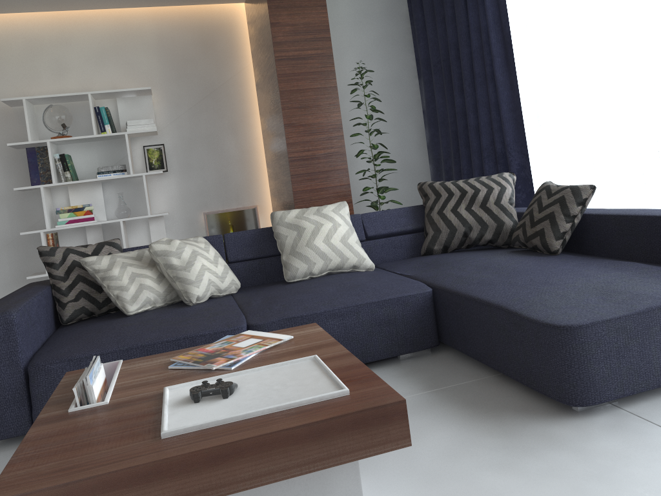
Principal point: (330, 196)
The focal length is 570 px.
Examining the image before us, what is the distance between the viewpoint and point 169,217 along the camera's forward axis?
5150 mm

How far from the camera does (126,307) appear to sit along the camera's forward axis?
260 centimetres

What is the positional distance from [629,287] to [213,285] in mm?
1842

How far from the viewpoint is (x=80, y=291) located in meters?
2.74

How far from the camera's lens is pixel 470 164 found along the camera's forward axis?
16.2 feet

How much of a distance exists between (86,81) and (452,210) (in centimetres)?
347

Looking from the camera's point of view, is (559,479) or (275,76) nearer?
(559,479)

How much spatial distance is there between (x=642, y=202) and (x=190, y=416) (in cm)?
289

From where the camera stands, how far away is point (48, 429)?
1300mm

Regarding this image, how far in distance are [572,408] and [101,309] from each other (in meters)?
2.13

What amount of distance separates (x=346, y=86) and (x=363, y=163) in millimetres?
747

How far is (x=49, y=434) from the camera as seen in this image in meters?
1.27

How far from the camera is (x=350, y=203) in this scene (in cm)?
438

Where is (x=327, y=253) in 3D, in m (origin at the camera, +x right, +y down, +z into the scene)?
(-0.02, 0.30, 3.03)

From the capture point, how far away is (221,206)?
17.3 feet

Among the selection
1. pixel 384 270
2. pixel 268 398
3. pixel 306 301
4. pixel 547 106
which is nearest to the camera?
pixel 268 398

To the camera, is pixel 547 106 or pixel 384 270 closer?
pixel 384 270

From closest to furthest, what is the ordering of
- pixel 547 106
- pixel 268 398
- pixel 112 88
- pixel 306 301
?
pixel 268 398 < pixel 306 301 < pixel 547 106 < pixel 112 88

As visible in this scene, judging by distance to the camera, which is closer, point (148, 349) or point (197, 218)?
point (148, 349)

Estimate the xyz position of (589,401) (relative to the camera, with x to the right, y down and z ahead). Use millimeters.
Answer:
(785, 620, 1732)

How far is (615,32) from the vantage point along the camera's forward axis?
3280 millimetres

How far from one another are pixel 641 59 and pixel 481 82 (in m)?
1.51

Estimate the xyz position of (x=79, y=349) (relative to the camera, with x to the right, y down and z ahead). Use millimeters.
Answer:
(-959, 584, 2181)
